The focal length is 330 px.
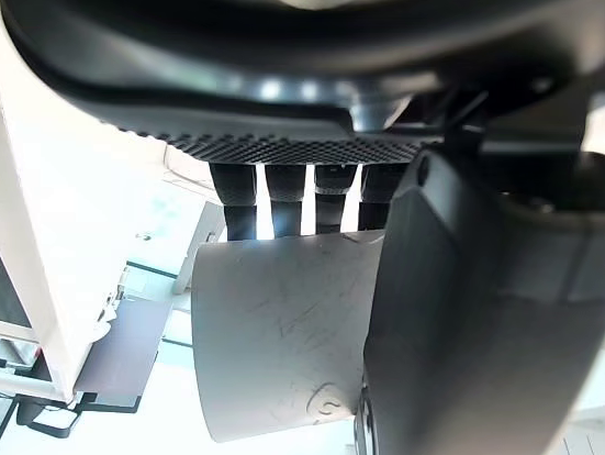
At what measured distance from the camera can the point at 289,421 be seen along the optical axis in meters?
0.099

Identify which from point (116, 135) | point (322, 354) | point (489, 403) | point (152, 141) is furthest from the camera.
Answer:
point (152, 141)

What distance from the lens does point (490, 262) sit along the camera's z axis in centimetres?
3.9

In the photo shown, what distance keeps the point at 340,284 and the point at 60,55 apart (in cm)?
8.4

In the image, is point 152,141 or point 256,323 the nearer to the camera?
point 256,323

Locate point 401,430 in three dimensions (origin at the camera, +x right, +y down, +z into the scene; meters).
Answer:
(0.018, 0.037, 0.057)

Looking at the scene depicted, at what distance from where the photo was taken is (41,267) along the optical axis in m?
0.334

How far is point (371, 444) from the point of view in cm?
7.0

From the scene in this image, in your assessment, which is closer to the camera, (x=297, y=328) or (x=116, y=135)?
(x=297, y=328)

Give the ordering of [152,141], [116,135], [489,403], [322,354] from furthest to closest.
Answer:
[152,141]
[116,135]
[322,354]
[489,403]

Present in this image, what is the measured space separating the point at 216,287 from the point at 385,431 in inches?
2.62

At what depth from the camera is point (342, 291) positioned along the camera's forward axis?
0.103m

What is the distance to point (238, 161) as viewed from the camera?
0.290 ft

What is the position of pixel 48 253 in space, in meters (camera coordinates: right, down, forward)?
(-0.257, 0.027, 0.333)

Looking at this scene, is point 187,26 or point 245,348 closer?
point 187,26

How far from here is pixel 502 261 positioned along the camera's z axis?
0.038m

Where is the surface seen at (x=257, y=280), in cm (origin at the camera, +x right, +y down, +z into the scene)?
(-1.5, 1.8, 10.8)

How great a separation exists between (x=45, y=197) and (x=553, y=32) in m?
0.358

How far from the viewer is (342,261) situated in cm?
11.0

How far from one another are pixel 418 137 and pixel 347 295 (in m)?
0.057

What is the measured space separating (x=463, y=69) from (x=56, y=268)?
1.456 ft

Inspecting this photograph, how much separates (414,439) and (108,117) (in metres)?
0.076

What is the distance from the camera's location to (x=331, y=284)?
0.105 meters
